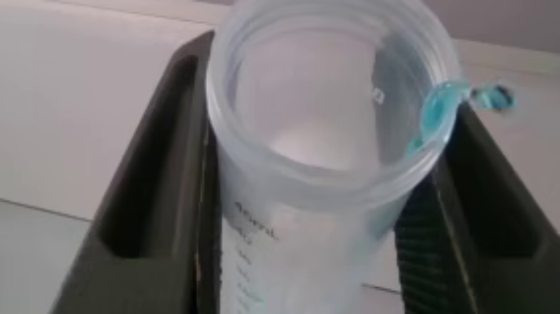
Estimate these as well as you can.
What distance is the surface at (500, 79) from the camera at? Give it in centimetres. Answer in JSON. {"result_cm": 76.9}
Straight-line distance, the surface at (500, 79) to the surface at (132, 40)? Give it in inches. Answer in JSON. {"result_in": 18.7}
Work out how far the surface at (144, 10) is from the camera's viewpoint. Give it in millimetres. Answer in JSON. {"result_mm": 834}
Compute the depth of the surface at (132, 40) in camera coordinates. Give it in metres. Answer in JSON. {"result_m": 0.848}
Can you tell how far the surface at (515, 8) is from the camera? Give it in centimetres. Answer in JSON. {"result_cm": 97.1}
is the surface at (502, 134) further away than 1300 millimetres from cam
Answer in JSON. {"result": false}
